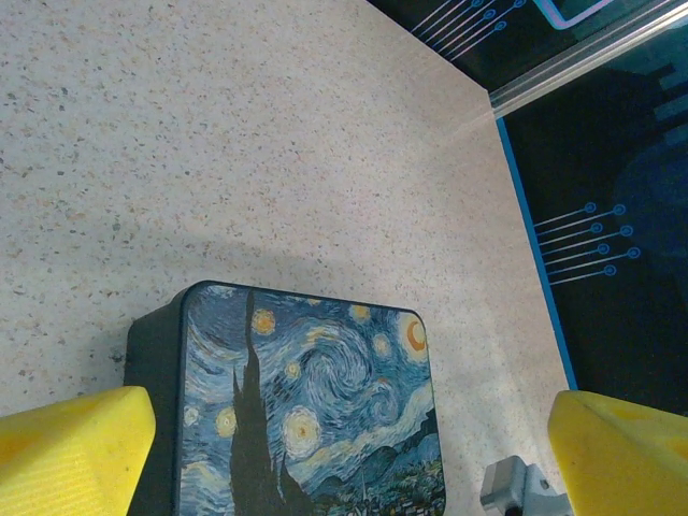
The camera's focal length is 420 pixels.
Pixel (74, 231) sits 8.7 in from the camera.
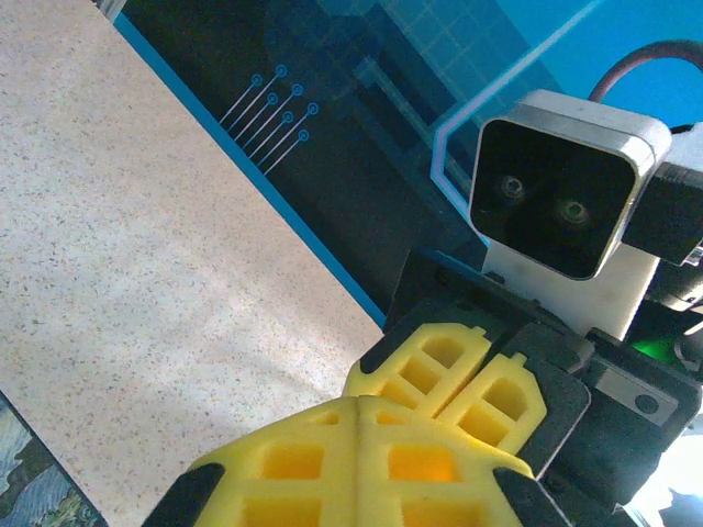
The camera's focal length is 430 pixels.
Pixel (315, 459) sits 2.8 in from the camera.
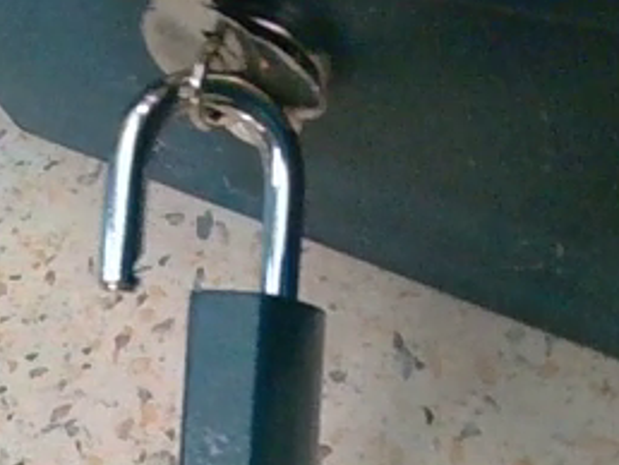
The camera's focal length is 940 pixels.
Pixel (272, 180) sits 3.5 in from the camera.
